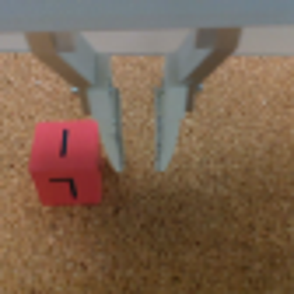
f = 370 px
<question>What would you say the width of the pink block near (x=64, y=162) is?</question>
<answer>1.4in</answer>
